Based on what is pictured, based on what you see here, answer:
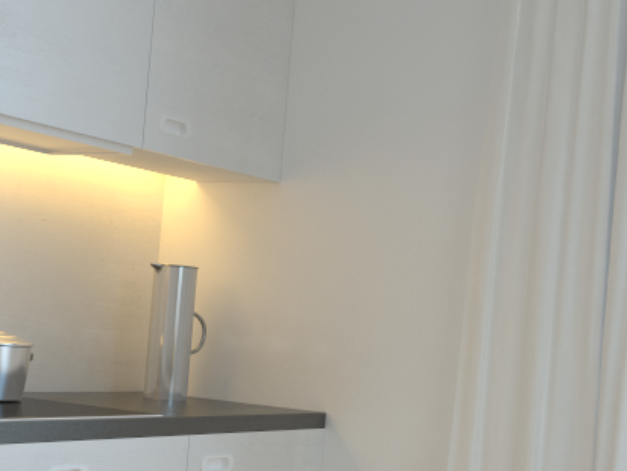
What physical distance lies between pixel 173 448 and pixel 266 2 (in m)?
1.26

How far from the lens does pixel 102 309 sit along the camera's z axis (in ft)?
11.9

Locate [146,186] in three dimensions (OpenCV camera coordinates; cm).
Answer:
(-47, -14, 377)

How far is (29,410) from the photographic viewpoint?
8.96 ft

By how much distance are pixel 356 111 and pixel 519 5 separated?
531mm

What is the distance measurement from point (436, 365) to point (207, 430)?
640mm

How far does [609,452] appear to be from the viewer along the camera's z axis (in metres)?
2.98

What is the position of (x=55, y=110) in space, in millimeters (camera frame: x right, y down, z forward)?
(-548, -265, 2866)

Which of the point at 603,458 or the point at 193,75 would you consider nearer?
the point at 603,458

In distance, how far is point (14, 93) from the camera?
2.76 metres

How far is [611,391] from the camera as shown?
299 cm

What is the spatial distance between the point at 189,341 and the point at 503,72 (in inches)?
42.2

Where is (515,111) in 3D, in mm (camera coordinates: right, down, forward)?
(486, -297, 3243)

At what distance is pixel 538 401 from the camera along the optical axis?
3.08m

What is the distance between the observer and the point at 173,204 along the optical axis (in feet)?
12.5

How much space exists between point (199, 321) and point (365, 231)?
1.71 ft

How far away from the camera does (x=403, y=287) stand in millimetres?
3414

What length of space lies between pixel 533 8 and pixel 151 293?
4.38 feet

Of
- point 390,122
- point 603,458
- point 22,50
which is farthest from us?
point 390,122

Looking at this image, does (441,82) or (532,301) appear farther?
(441,82)

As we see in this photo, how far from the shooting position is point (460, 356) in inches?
128

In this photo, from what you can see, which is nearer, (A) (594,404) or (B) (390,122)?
(A) (594,404)

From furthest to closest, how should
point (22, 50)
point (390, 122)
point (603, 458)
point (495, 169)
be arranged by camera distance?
1. point (390, 122)
2. point (495, 169)
3. point (603, 458)
4. point (22, 50)
